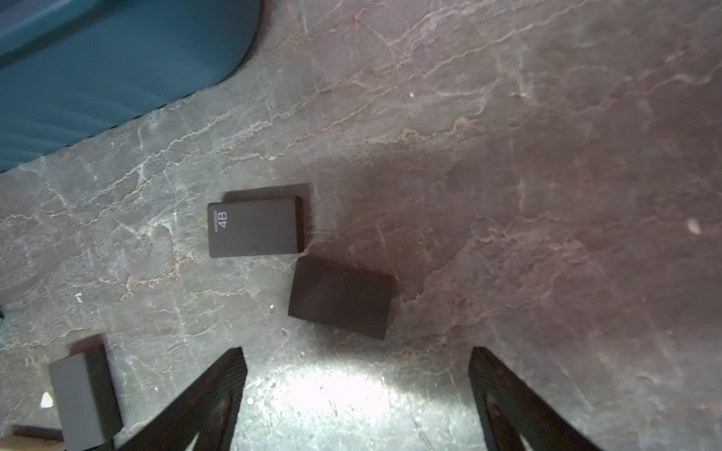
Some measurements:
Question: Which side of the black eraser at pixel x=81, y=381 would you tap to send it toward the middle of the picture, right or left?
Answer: Left.

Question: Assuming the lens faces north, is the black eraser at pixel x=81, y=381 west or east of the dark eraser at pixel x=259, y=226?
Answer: West.

